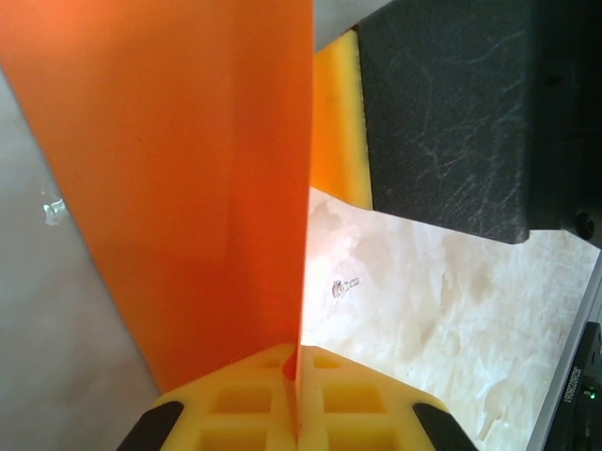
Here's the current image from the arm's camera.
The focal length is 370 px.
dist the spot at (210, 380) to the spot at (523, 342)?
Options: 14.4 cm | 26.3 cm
26.3 cm
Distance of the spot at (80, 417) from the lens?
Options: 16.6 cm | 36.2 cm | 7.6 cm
7.6 cm
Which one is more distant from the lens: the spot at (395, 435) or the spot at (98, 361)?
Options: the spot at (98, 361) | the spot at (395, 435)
the spot at (98, 361)
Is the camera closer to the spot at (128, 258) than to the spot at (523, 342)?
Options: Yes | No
Yes
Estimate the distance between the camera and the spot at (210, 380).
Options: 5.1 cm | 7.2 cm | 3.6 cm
7.2 cm
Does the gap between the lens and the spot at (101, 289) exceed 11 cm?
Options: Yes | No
No
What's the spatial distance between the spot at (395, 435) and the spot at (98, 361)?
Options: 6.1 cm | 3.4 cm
6.1 cm
